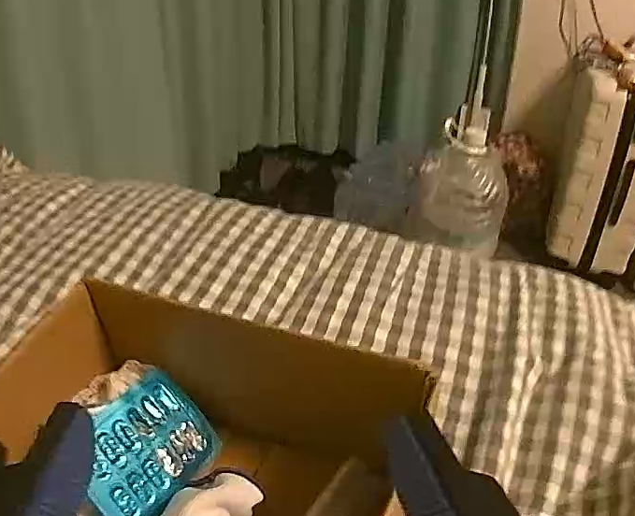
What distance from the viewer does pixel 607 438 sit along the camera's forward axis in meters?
0.35

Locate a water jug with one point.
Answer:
[458, 191]

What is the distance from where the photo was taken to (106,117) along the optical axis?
1.32m

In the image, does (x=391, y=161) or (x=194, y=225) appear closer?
(x=194, y=225)

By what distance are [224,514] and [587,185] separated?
1575mm

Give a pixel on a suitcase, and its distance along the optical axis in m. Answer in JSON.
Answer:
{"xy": [608, 181], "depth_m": 1.544}

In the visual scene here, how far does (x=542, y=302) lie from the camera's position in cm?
47.0

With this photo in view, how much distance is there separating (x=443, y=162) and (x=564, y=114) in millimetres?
728

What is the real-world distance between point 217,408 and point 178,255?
0.20 m

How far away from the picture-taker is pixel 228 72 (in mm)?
1920

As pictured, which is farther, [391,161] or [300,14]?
[300,14]

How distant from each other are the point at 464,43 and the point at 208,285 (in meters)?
1.79

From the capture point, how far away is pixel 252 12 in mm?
2000

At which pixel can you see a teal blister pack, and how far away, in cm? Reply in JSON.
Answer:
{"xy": [151, 452], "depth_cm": 32.1}

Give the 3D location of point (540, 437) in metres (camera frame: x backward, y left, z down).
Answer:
(-0.365, -0.156, 0.121)

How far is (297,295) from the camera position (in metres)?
0.49

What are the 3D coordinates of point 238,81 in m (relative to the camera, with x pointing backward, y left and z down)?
(-2.015, 0.278, -0.640)

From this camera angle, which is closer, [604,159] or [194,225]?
[194,225]

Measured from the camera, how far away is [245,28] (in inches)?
77.64

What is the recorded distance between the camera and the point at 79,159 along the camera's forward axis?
4.164 ft
